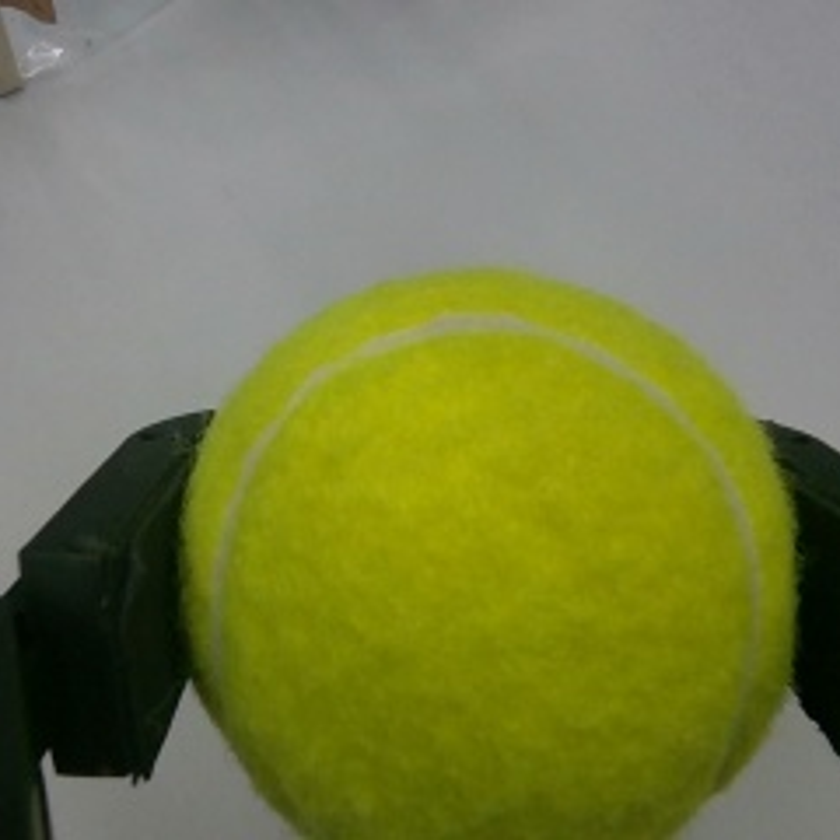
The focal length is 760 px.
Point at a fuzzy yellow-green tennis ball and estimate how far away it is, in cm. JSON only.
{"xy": [488, 561], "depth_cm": 5.9}
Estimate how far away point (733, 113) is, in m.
0.250
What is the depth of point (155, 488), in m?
0.075
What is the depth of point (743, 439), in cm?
6.9
